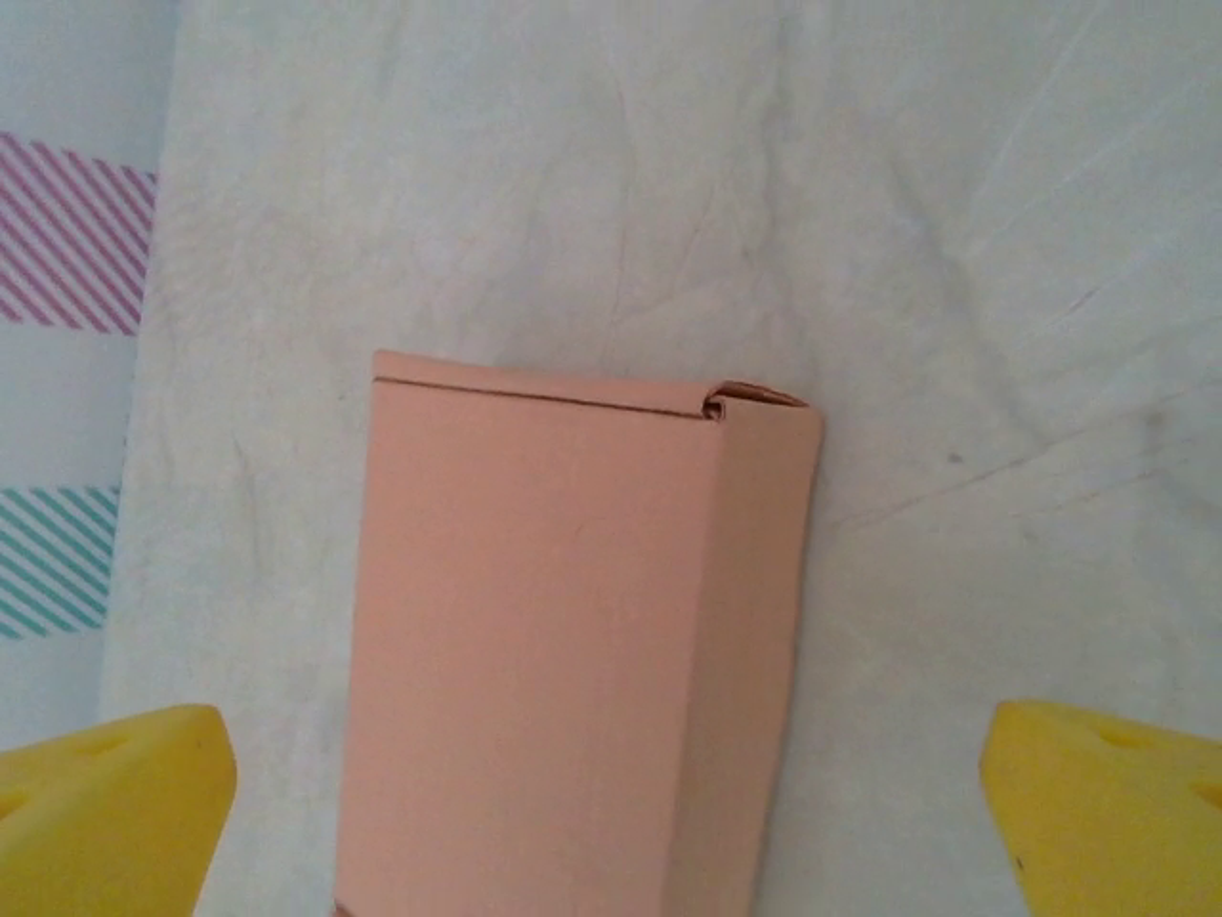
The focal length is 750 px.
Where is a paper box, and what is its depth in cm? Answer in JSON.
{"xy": [554, 650], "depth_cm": 14.9}
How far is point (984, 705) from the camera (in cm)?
13.9
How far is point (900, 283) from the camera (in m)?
0.149
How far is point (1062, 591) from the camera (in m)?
0.131
